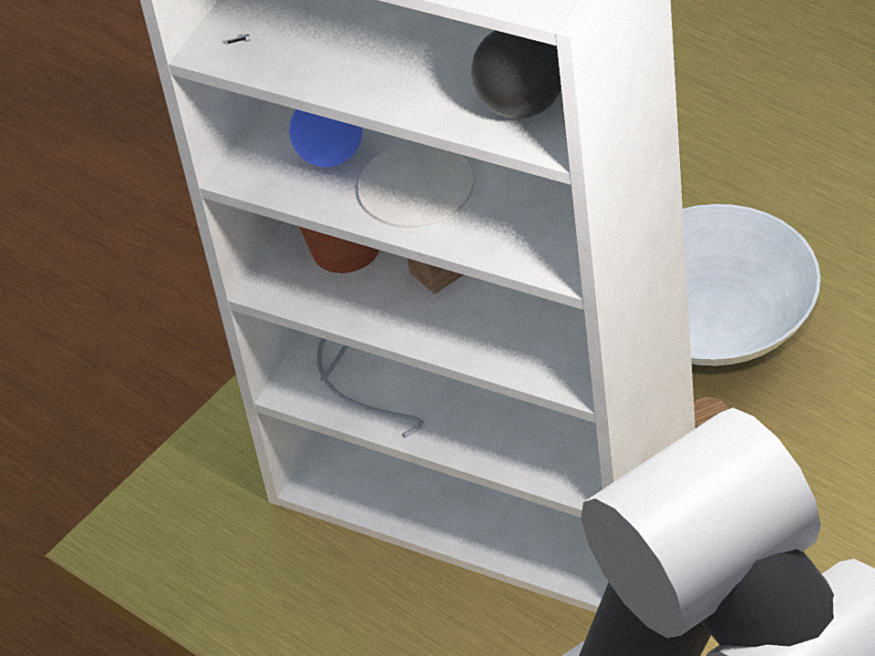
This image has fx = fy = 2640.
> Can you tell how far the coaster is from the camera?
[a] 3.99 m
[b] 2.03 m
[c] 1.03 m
b
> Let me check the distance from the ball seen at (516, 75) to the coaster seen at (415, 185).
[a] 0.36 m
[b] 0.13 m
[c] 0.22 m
c
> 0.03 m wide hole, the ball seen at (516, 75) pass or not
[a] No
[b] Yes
a
